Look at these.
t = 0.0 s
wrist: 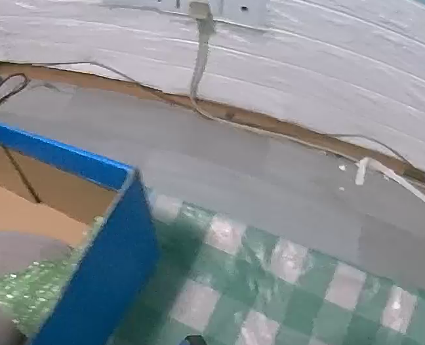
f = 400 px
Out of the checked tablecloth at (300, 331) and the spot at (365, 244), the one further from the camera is the spot at (365, 244).
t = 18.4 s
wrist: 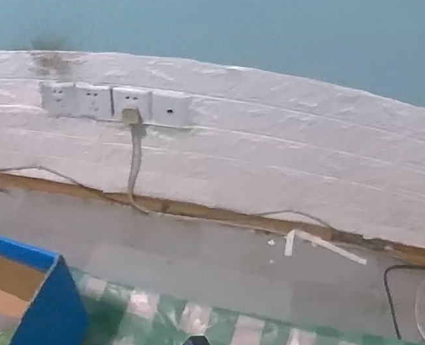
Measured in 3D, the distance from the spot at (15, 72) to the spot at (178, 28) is 38.7 centimeters.
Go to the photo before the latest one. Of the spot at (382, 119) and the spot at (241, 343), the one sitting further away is the spot at (382, 119).
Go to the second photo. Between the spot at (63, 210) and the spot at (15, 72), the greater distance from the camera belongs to the spot at (63, 210).
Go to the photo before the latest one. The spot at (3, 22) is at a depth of 86.6 centimeters.
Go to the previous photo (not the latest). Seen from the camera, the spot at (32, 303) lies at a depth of 22.8 centimeters.
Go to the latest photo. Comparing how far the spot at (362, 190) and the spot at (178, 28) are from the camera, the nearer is the spot at (178, 28).
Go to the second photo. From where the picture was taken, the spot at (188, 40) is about 75.6 centimeters away.
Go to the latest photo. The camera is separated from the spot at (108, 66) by 80.5 centimeters.
